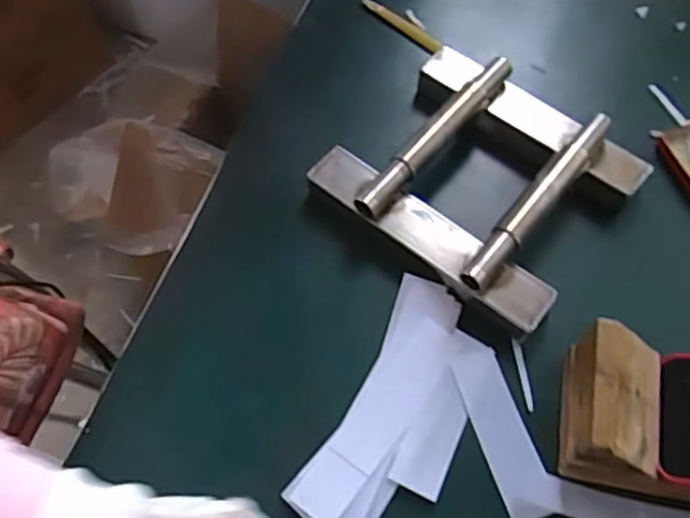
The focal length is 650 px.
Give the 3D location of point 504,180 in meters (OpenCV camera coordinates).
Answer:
(0.128, -0.063, 0.519)

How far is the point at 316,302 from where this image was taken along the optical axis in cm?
47.2

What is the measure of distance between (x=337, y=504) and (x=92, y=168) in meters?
0.859

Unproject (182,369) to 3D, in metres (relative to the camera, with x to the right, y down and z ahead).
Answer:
(-0.112, 0.077, 0.447)

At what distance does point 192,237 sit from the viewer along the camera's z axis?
496mm

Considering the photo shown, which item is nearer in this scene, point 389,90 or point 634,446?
point 634,446

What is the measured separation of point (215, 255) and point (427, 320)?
0.168 m

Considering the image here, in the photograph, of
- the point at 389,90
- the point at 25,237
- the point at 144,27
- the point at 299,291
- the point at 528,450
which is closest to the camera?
the point at 528,450

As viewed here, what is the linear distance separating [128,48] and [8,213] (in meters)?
0.472

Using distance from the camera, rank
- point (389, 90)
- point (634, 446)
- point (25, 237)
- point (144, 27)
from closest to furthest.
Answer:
point (634, 446) < point (389, 90) < point (25, 237) < point (144, 27)

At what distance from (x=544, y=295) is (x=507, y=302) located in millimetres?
26

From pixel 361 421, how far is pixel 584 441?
13.8cm

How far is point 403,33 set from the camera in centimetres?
58.3

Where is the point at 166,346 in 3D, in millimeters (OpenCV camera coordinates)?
(-126, 62, 457)

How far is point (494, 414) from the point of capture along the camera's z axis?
427 millimetres

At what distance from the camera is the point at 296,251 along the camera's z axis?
0.491 m

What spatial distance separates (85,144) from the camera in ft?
3.396

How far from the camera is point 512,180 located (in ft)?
1.693

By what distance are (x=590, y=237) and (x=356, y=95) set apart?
0.219 metres

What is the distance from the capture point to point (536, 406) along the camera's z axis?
431mm

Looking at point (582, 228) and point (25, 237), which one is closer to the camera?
point (582, 228)

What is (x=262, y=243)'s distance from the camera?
0.496 m

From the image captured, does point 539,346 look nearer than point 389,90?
Yes
